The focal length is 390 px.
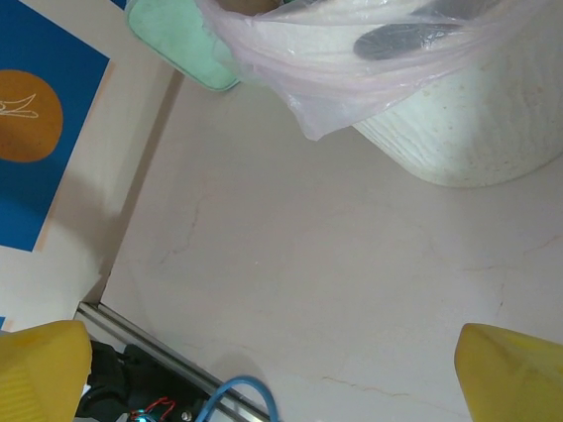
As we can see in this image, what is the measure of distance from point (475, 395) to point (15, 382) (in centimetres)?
9.4

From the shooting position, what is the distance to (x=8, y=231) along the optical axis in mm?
668

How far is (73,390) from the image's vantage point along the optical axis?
0.088m

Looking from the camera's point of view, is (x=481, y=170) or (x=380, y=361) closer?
(x=481, y=170)

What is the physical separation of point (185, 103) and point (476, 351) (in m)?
0.783

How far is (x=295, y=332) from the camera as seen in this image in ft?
1.551

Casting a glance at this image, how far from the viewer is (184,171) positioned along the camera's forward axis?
0.714 meters

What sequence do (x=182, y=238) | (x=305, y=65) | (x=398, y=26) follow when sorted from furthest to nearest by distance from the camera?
(x=182, y=238) → (x=305, y=65) → (x=398, y=26)

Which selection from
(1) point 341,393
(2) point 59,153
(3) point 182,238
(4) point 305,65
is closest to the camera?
(4) point 305,65

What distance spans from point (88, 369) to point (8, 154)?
719mm

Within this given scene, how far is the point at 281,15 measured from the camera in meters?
0.187

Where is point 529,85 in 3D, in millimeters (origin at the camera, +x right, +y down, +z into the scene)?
(160, -81, 252)

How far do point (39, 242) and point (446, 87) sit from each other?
741 mm

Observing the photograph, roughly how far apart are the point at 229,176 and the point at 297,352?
0.984 ft

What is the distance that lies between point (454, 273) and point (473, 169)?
10.5 centimetres

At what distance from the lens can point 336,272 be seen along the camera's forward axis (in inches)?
18.33

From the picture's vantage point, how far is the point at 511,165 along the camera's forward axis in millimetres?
352

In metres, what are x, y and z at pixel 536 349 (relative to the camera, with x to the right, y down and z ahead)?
(0.051, 0.028, 0.080)

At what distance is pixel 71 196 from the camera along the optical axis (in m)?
0.748

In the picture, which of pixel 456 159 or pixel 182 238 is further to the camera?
pixel 182 238

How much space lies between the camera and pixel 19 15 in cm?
64.3

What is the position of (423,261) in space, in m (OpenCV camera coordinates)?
(0.147, 0.052, 0.410)
